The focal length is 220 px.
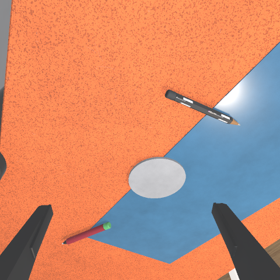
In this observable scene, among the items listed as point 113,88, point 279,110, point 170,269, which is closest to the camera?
point 113,88

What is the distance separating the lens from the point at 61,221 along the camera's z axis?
0.41 metres

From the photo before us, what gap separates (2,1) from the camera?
2.417ft

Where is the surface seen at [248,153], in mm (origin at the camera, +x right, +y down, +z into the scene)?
(162, 21, 337)

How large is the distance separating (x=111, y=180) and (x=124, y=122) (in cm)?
11.2

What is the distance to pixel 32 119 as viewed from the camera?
27.8 cm

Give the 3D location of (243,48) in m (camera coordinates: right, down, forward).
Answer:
(0.112, -0.099, 0.245)

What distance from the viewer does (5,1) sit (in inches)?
30.13

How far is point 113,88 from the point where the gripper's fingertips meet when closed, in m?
0.17

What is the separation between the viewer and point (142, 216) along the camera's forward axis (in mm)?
417

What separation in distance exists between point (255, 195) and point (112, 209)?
0.838 ft

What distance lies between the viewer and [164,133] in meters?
0.30

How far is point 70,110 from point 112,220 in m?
0.24

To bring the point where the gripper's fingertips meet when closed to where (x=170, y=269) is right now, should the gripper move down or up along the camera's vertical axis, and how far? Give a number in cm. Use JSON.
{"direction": "down", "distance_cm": 29.0}

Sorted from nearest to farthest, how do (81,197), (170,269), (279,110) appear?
(279,110) → (81,197) → (170,269)

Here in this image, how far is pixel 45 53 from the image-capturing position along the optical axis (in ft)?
0.76

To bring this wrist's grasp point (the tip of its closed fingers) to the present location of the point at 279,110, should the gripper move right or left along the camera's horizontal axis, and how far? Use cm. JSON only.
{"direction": "right", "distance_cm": 18.5}

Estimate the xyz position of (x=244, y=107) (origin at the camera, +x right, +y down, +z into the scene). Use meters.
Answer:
(0.133, -0.042, 0.288)

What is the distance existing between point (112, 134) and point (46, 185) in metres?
0.15

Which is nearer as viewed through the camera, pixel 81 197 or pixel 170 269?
pixel 81 197

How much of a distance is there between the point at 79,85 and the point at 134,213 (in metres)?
0.26

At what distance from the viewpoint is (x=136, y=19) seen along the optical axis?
0.22 metres

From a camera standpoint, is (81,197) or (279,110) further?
(81,197)

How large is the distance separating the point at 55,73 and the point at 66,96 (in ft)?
0.10

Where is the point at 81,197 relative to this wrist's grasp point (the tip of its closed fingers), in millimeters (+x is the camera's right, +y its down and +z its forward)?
(-97, 61, 251)

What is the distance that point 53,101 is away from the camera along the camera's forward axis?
0.870 feet

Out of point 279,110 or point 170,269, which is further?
point 170,269
